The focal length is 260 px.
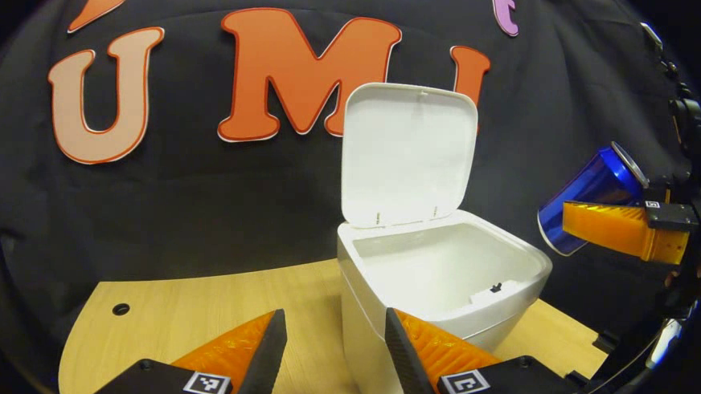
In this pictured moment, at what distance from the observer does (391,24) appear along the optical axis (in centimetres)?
44.2

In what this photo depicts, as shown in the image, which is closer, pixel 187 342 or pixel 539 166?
pixel 187 342

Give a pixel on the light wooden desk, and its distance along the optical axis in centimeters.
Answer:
(182, 311), 45.2 centimeters

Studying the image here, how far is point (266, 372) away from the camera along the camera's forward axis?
86 mm

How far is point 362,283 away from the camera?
0.219 meters

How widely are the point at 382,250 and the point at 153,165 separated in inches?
17.57

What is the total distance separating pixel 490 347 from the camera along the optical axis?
0.224 meters

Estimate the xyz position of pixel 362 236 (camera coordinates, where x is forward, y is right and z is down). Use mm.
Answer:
(317, 16, 56)

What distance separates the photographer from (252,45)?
1.209ft

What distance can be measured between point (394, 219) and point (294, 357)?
350 mm

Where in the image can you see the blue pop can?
(586, 196)

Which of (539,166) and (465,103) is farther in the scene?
(539,166)

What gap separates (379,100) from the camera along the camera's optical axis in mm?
276

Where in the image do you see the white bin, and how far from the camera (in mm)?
(437, 286), 387 mm

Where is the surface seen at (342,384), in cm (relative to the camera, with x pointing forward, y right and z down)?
(33.3, -0.6, 36.8)

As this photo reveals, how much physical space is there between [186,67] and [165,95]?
68 mm

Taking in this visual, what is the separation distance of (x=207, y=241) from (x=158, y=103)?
14.09 inches

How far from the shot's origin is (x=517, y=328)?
15.29 inches

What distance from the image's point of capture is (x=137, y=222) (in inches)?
16.17

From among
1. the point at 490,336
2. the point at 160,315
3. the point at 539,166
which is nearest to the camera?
the point at 490,336
